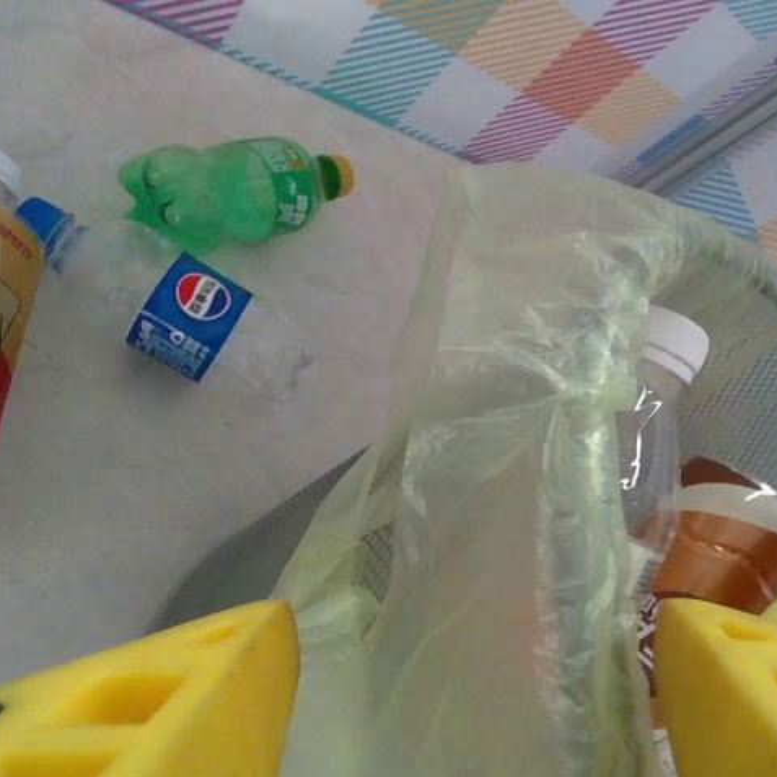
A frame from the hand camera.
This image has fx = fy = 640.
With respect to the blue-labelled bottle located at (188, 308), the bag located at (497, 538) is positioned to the right in the frame.
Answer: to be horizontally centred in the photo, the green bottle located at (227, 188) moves right.
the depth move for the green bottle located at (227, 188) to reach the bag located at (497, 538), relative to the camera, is closer
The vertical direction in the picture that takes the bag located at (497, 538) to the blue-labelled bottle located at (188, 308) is up.
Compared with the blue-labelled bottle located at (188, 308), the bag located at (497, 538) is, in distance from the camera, closer.
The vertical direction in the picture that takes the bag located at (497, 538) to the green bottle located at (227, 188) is up.
